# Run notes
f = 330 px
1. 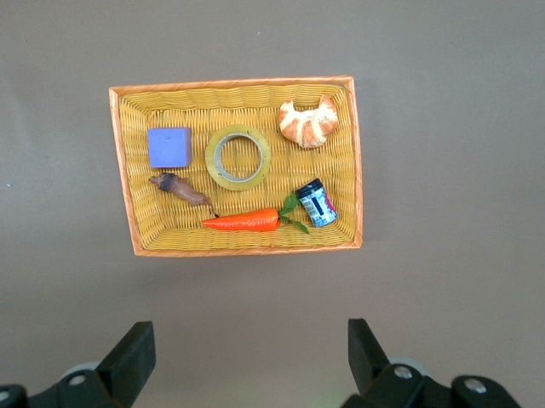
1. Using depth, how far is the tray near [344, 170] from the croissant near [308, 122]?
Roughly 10.6 centimeters.
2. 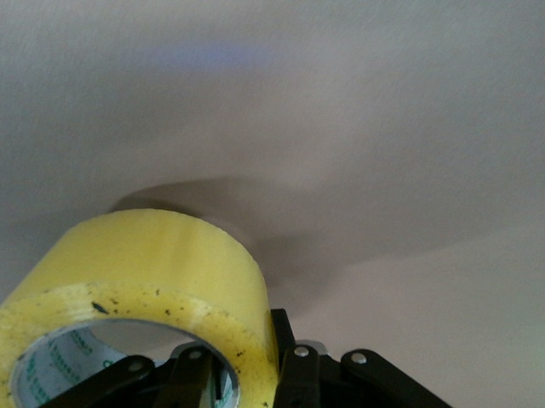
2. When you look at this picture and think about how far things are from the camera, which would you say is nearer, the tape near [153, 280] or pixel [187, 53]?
The tape near [153, 280].
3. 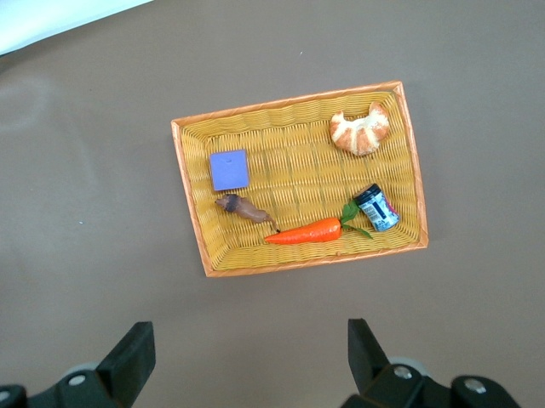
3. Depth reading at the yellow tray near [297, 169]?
Roughly 62.1 centimeters.
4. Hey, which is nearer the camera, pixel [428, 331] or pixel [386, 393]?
Pixel [386, 393].
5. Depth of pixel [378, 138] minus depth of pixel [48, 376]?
Roughly -13.4 centimeters.
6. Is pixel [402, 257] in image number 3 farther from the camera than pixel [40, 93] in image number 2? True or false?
True.
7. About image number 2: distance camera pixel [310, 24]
Roughly 12.4 centimeters.
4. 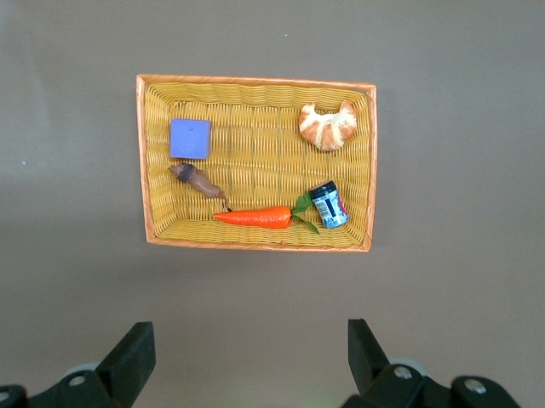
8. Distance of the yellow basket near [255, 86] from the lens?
Roughly 54.0 centimeters.
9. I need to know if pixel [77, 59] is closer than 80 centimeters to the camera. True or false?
True.
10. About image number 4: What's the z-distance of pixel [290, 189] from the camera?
Roughly 62.5 centimeters.
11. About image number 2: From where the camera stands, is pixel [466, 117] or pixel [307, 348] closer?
Pixel [307, 348].
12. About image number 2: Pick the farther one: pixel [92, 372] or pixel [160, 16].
Pixel [92, 372].
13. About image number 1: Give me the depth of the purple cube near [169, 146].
Roughly 53.7 centimeters.
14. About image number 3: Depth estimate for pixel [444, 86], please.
Roughly 59.2 centimeters.
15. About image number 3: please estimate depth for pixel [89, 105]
Roughly 63.6 centimeters.
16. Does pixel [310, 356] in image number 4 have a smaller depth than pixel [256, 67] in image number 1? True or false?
False.
